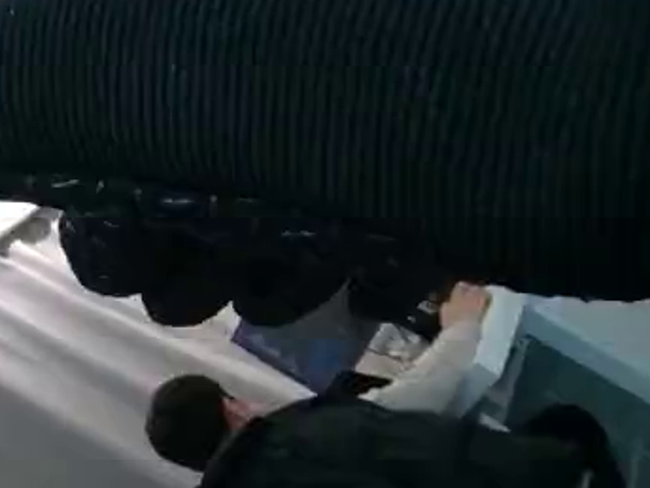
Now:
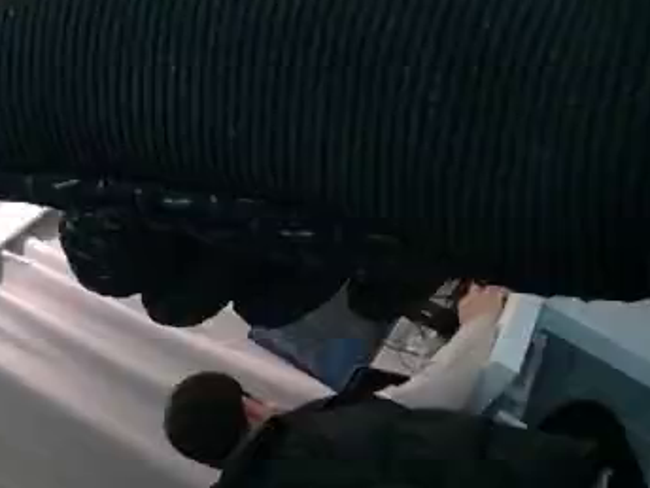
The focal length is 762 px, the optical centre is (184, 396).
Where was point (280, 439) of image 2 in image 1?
[262, 441]
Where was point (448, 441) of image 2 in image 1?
[430, 444]
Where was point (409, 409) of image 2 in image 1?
[391, 411]
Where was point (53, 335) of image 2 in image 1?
[36, 338]
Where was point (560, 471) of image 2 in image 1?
[540, 474]
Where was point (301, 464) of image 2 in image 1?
[283, 466]
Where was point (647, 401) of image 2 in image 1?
[626, 406]
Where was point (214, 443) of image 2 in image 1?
[195, 445]
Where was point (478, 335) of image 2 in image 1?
[461, 340]
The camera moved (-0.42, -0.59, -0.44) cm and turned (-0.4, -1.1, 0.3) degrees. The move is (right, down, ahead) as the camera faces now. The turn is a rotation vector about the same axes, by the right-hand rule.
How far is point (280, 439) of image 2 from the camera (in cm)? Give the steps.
In image 1: (262, 441)
Lens distortion: small
With the camera's turn undone = (262, 441) rotated by (0.4, 1.1, -0.3) degrees = (277, 435)
Disparity in y = 435 - 439 = -4 px, too small to triangulate
Estimated depth ≈ 131.2 cm
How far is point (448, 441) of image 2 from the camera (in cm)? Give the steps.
In image 1: (430, 444)
Lens distortion: small
With the camera's turn undone = (430, 444) rotated by (0.4, 1.1, -0.3) degrees = (446, 438)
Disparity in y = 438 - 441 = -3 px, too small to triangulate
Estimated depth ≈ 115.5 cm
